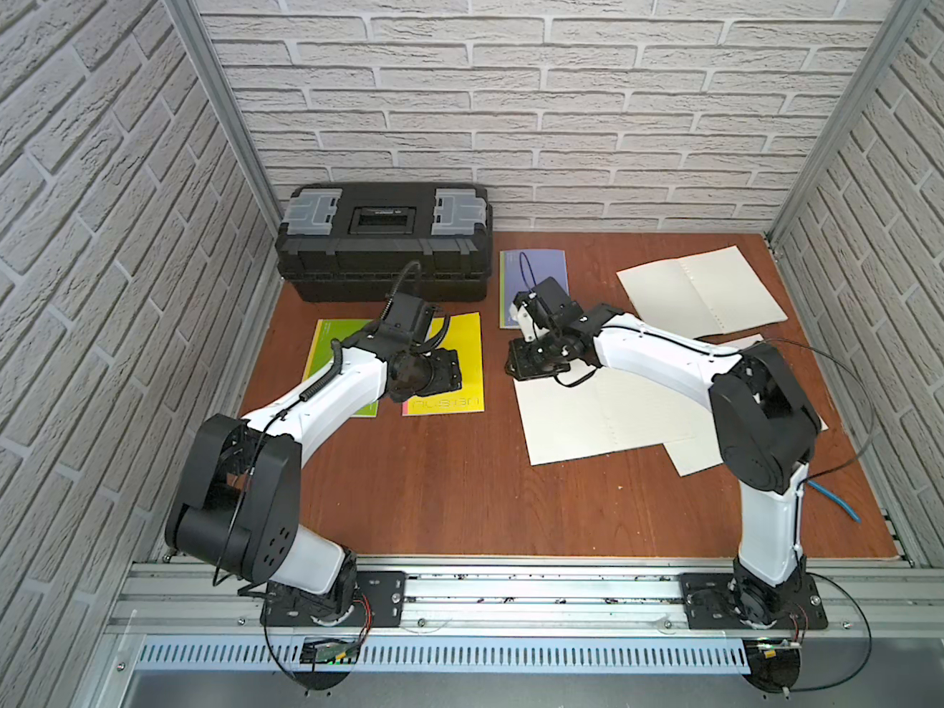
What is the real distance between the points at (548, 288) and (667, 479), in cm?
40.7
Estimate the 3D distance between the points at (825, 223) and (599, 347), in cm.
73.8
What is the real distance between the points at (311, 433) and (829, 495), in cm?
82.9
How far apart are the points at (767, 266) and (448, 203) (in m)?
0.735
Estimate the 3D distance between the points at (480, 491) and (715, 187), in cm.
82.8
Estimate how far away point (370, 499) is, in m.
0.856
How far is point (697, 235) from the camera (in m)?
1.241
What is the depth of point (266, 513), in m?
0.434
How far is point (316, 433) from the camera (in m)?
0.509
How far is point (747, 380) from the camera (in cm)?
56.1
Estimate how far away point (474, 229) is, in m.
0.992
